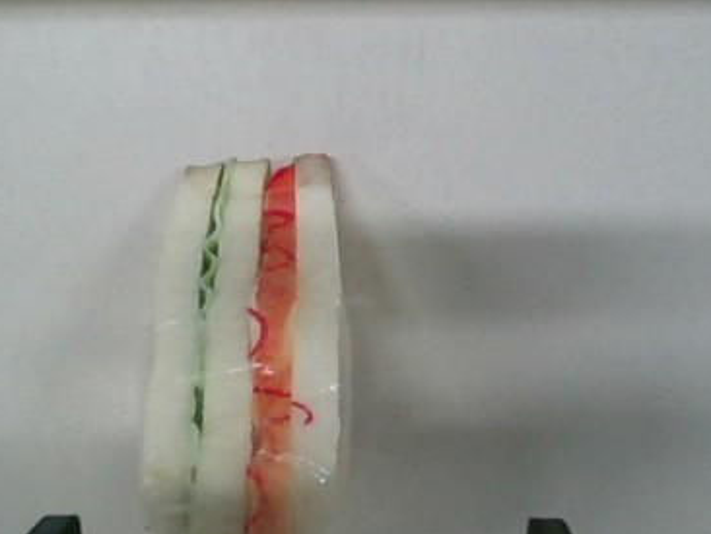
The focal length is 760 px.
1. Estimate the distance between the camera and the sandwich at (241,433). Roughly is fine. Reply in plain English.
The photo places the sandwich at (241,433) at a depth of 175 millimeters.
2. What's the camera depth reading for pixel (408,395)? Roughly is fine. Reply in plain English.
The estimated depth of pixel (408,395) from the camera is 256 millimeters.
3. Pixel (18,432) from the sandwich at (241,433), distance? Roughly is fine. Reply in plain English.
Taking depth into account, pixel (18,432) and the sandwich at (241,433) are 122 millimeters apart.
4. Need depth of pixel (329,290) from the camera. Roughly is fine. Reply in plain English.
The photo places pixel (329,290) at a depth of 192 millimeters.
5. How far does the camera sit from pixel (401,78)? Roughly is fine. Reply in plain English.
The photo places pixel (401,78) at a depth of 235 millimeters.
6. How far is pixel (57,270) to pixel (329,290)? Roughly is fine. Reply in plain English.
Going straight from pixel (57,270) to pixel (329,290) covers 106 millimeters.
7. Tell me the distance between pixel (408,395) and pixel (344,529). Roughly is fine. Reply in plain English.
The estimated distance from pixel (344,529) to pixel (408,395) is 55 millimeters.
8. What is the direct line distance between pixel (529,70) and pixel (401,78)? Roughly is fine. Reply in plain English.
Straight-line distance, pixel (529,70) to pixel (401,78): 40 millimeters.
